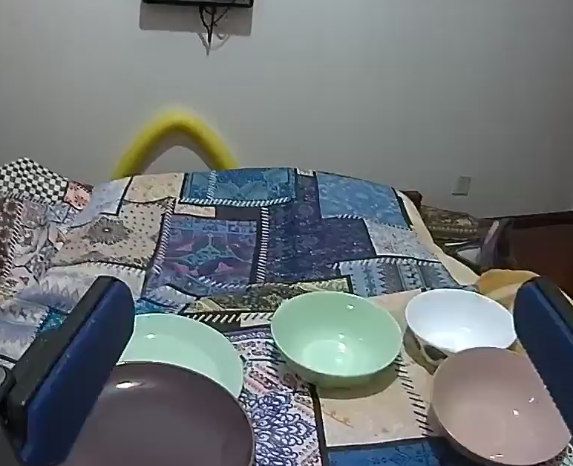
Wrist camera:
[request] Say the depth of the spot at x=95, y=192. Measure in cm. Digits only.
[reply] 106
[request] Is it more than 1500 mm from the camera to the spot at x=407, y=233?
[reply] no
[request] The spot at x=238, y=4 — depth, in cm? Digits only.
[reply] 144
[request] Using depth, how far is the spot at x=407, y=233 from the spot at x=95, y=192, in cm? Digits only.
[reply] 74
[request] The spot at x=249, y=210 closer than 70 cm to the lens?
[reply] no
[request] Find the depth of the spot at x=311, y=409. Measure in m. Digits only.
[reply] 0.44
